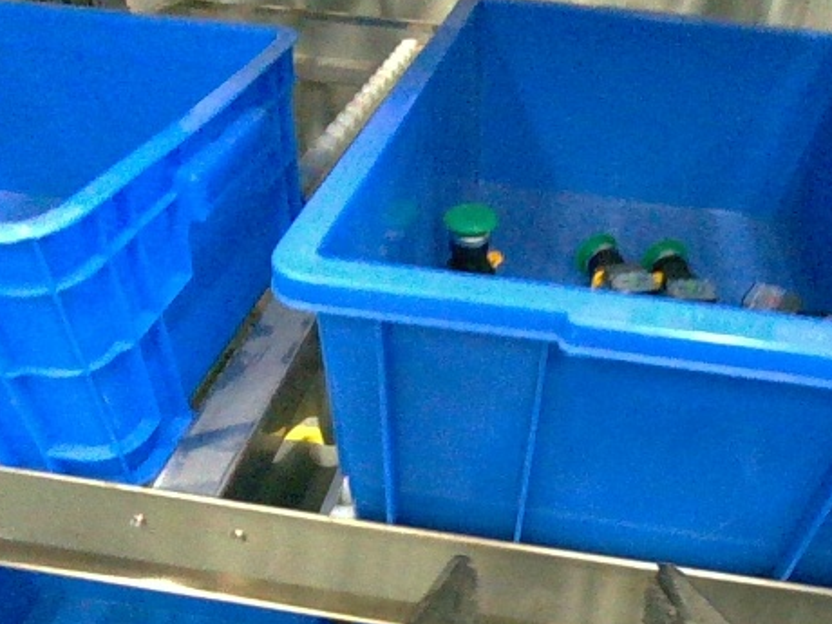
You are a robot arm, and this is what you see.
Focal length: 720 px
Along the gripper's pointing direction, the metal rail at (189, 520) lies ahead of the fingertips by 20.7 cm.
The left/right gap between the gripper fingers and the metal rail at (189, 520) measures 16.0 cm to the left.
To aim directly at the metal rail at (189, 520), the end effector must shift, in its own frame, down.
